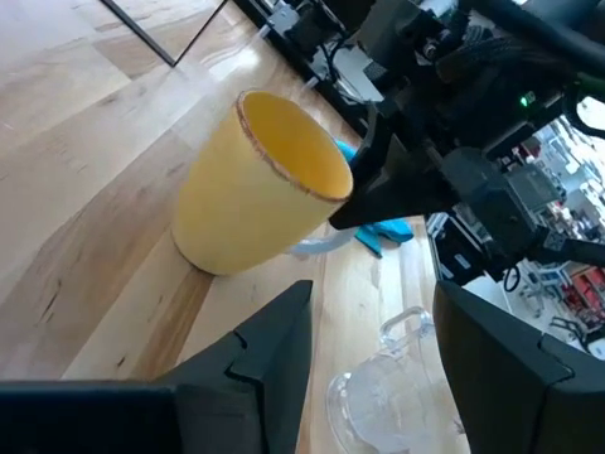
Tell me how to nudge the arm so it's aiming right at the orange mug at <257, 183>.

5.4 cm left, 0.7 cm up

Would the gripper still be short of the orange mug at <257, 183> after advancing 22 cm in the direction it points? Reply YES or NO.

NO

